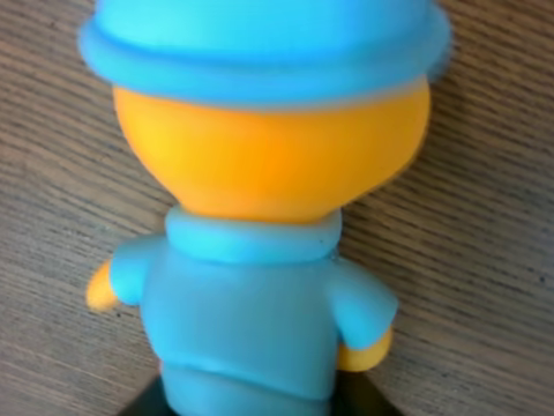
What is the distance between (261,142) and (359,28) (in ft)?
0.081

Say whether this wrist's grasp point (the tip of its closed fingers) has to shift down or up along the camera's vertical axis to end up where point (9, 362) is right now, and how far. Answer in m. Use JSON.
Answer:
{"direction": "down", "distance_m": 0.020}

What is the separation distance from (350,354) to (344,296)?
0.037 ft

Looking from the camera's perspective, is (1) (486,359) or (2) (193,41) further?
(1) (486,359)

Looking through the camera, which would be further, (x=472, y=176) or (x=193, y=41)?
(x=472, y=176)

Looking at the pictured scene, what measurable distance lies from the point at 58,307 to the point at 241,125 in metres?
0.096

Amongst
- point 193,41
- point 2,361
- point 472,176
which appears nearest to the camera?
point 193,41

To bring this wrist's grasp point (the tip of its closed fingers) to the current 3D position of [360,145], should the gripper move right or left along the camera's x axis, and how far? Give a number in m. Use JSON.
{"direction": "right", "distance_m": 0.019}

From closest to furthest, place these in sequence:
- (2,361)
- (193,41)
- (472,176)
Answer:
(193,41), (472,176), (2,361)

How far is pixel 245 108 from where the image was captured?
0.209 ft

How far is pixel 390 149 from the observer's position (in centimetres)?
7.1

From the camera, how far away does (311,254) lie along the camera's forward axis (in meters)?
0.075

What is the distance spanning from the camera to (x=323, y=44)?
61mm

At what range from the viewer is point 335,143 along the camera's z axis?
2.65 inches

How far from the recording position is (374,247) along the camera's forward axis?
0.101 m

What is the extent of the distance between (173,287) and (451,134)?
7.3cm

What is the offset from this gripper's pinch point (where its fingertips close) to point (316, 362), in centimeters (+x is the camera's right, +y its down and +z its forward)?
(1.1, -0.5, -2.6)

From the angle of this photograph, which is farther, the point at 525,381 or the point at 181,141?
the point at 525,381

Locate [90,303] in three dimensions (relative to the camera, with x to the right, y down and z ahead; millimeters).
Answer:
(-57, 29, 113)

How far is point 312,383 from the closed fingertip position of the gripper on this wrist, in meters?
0.029

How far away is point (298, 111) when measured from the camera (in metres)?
0.064

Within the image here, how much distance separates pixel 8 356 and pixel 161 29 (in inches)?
5.07

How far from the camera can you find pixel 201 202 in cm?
7.3

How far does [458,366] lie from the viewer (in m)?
0.109

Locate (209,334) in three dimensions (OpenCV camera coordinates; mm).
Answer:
(-12, 23, 69)

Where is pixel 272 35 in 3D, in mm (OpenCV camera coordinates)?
(-1, -28, 60)

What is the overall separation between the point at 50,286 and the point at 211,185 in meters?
0.080
